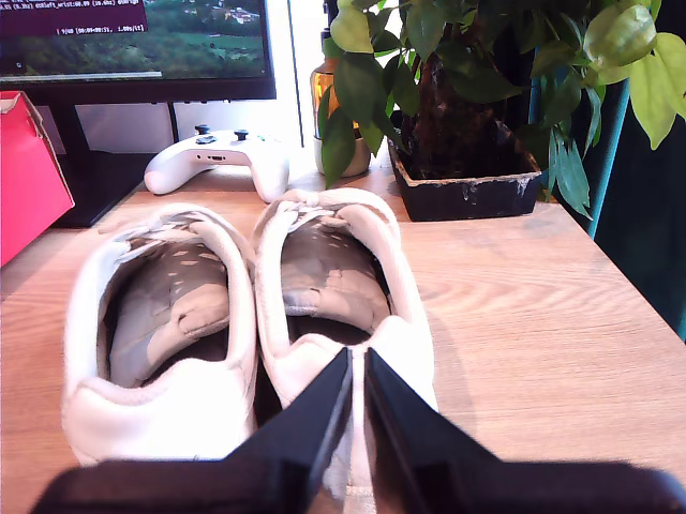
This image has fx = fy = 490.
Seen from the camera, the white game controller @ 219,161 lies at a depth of 0.518 metres.
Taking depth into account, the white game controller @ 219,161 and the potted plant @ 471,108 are 0.262 metres apart.
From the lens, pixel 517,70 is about 0.463 metres away.
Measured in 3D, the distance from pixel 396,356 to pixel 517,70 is 0.376 metres.
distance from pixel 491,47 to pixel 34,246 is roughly 0.444 metres
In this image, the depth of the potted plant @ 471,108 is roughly 0.463 metres.
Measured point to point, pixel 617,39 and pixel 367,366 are 0.338 metres apart.
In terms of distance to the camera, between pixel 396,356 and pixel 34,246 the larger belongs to pixel 34,246.
